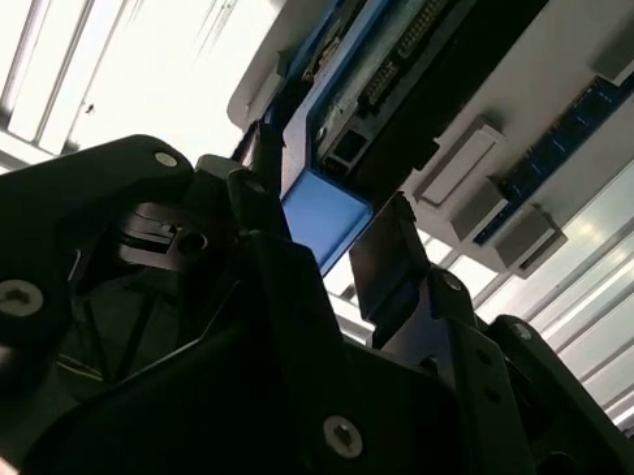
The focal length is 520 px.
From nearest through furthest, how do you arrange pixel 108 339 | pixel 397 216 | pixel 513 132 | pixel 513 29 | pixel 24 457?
pixel 24 457 → pixel 513 29 → pixel 397 216 → pixel 513 132 → pixel 108 339

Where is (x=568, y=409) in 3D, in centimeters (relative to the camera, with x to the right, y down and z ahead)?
(4.8, 3.3, 10.2)

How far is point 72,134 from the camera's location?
0.289 metres

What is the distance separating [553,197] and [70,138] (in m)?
0.285

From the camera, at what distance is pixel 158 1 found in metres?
0.250

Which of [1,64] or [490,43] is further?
[1,64]

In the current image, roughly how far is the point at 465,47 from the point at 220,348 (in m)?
0.086

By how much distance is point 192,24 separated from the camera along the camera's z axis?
257mm

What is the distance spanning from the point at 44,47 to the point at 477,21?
23.7 centimetres

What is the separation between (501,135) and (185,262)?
0.718 ft

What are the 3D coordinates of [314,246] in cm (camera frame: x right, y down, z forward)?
(-0.1, 0.2, 13.9)

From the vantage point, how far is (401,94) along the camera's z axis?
0.402ft

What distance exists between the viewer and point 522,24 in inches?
4.49

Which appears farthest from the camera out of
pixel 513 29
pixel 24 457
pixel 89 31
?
pixel 89 31

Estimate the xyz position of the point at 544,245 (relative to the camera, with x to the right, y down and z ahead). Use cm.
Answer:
(13.0, 0.4, 30.2)

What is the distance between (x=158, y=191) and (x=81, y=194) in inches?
0.65

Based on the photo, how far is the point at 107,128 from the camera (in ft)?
0.939

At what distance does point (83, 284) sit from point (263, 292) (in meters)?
0.036

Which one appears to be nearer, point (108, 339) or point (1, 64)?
point (1, 64)

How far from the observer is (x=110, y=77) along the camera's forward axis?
27.0 centimetres

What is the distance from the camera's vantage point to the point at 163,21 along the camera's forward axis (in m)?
0.255

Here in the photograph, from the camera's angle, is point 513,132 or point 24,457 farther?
point 513,132

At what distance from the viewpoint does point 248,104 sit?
27.2 centimetres
